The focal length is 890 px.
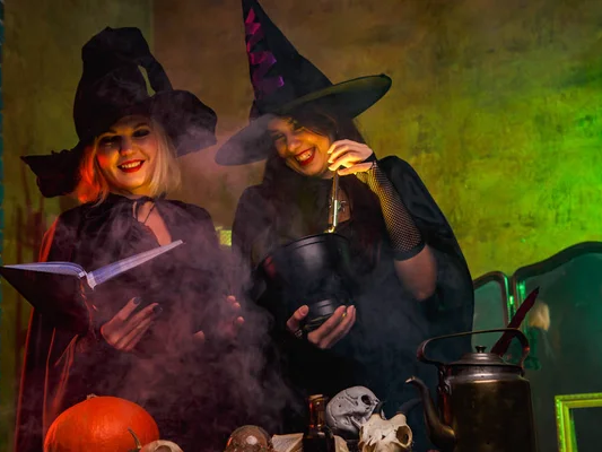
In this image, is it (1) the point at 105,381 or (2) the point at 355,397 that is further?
(1) the point at 105,381

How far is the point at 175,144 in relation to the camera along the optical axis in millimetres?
2993

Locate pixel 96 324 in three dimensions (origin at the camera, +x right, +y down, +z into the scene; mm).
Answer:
(-639, 309, 2786)

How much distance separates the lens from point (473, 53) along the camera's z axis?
269 centimetres

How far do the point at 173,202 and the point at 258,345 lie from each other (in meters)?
0.56

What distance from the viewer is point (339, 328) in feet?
8.84

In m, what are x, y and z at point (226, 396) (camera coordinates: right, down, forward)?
(-0.23, 0.53, 2.78)

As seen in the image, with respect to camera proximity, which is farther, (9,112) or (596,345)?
(9,112)

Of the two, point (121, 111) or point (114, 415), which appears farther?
point (121, 111)

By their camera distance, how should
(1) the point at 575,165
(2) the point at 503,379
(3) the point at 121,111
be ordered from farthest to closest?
(3) the point at 121,111, (1) the point at 575,165, (2) the point at 503,379

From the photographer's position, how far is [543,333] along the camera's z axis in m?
2.47

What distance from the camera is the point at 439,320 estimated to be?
263 centimetres

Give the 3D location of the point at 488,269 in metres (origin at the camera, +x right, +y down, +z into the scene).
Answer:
(0.54, 0.13, 2.58)

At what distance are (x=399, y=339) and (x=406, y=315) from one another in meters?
0.07

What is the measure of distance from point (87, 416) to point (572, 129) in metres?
1.57

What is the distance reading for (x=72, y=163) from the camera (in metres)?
2.96

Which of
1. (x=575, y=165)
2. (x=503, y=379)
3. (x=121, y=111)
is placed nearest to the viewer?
(x=503, y=379)

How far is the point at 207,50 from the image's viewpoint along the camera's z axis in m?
3.04

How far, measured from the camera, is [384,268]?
8.83 ft

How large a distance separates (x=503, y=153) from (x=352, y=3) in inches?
28.4

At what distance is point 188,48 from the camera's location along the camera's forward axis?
3.07 m

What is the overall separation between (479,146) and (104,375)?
134 cm

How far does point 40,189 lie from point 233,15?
2.87 feet
